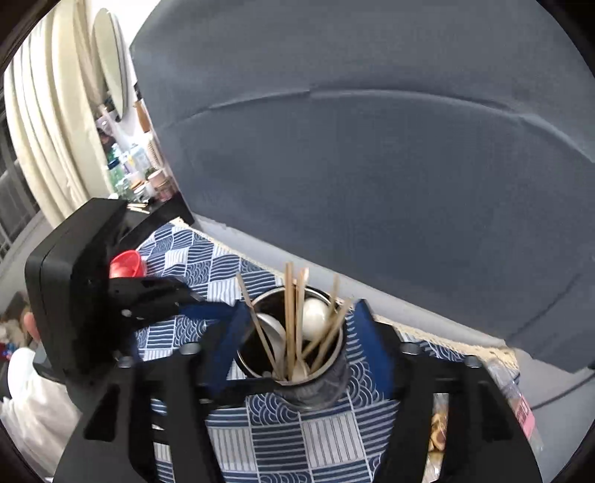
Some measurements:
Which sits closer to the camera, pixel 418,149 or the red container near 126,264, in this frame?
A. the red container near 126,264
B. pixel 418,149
B
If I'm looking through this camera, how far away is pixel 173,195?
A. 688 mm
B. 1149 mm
A
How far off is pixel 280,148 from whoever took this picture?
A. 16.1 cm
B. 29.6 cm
B
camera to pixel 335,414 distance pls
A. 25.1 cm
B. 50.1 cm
A
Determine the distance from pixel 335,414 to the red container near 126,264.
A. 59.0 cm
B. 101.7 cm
A
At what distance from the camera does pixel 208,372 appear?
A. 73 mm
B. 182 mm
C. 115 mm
A
